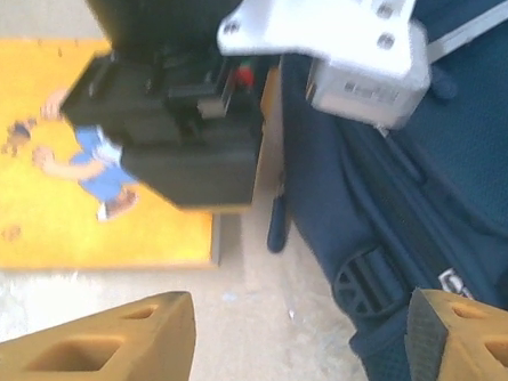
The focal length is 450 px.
(1) gripper goes 0.2m forward, fingertips short of the black strap buckle near x=367, y=280?
Options: Yes | No
Solution: No
(2) Toward which side of the picture must the book near x=42, y=164 be pushed to come into line with the gripper?
Options: left | right
Solution: right
(3) Does going left move the gripper away from the black strap buckle near x=367, y=280?
Options: Yes | No
Solution: Yes
